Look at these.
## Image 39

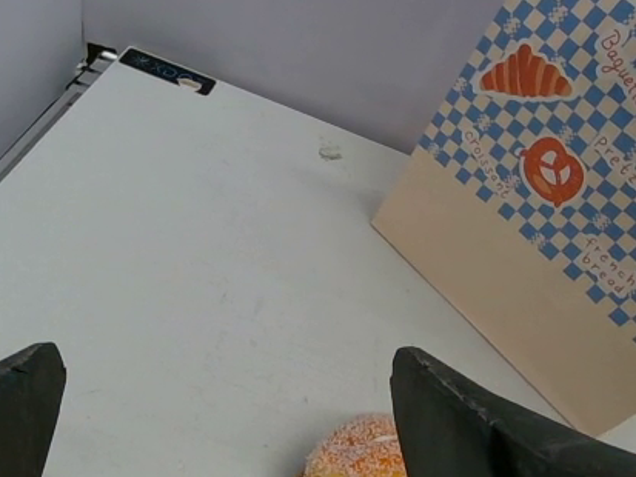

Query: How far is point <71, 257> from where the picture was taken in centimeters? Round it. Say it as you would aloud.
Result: forty-nine centimetres
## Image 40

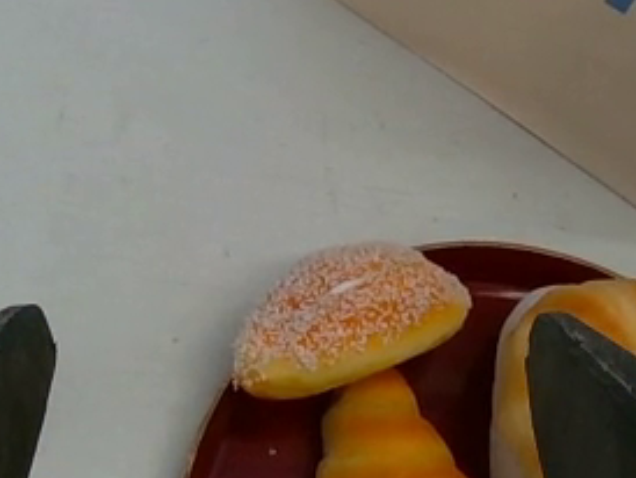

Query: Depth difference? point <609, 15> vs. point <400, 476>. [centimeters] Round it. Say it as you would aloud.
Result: eight centimetres
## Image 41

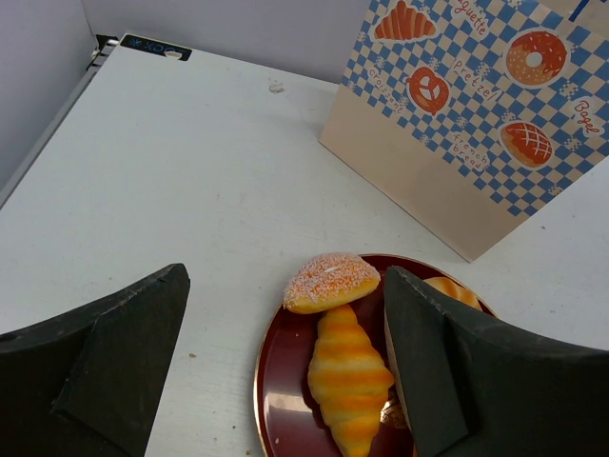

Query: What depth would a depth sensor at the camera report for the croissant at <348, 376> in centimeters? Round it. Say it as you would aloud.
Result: thirty-four centimetres
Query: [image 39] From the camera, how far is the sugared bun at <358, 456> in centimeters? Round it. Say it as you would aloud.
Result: thirty-eight centimetres
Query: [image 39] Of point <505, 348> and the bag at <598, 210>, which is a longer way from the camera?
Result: point <505, 348>
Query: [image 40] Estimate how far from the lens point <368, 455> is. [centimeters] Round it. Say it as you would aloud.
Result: thirty-seven centimetres
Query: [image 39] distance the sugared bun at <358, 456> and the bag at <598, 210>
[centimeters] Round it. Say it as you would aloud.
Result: twenty-five centimetres
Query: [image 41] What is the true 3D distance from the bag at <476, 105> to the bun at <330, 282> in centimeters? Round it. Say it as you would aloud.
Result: twenty-three centimetres
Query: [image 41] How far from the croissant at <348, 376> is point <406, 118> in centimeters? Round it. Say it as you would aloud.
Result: twenty-nine centimetres
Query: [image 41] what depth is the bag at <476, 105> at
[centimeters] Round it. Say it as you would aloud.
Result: thirty-eight centimetres
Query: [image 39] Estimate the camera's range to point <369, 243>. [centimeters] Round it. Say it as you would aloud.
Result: sixty-one centimetres
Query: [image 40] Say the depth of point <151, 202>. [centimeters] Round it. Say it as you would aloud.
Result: forty-five centimetres
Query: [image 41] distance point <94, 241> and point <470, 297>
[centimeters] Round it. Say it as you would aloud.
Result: forty-one centimetres
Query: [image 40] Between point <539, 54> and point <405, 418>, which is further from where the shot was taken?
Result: point <539, 54>
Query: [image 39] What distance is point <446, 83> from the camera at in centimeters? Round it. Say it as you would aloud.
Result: sixty-seven centimetres
